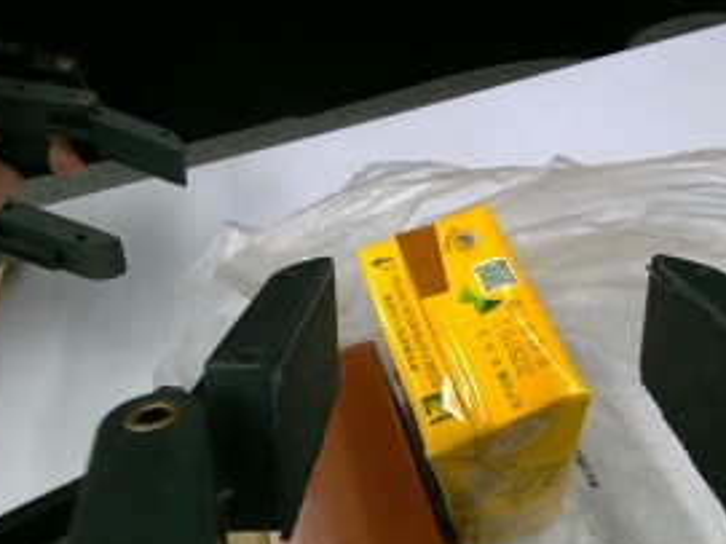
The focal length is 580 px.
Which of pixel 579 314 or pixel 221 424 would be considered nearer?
pixel 221 424

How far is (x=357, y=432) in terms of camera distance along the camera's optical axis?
188mm

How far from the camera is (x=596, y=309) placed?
225 millimetres

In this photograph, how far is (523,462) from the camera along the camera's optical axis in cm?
14.6

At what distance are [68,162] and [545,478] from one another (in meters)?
0.24

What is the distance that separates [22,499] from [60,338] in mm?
78

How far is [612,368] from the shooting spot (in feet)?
0.77

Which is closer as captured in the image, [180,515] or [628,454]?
[180,515]

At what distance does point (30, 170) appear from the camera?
28.7cm

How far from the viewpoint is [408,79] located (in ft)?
3.93

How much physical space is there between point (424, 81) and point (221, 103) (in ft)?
1.35

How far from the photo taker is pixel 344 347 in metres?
0.22

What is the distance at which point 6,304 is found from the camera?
1.096 feet

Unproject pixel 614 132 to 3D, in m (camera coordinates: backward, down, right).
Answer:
(-0.321, -0.081, 0.147)

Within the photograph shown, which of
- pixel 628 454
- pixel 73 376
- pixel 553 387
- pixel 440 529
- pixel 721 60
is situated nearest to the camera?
pixel 553 387

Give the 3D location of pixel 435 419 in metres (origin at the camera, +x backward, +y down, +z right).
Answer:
(-0.130, 0.033, 0.017)

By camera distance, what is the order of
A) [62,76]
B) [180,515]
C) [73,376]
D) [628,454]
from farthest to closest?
1. [73,376]
2. [62,76]
3. [628,454]
4. [180,515]

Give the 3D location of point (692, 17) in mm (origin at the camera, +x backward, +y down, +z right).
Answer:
(-1165, -555, 716)

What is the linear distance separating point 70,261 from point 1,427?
115 millimetres

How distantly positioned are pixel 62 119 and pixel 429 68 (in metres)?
1.02

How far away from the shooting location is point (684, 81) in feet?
1.10

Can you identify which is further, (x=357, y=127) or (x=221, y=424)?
(x=357, y=127)

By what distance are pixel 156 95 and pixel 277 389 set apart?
3.904 feet
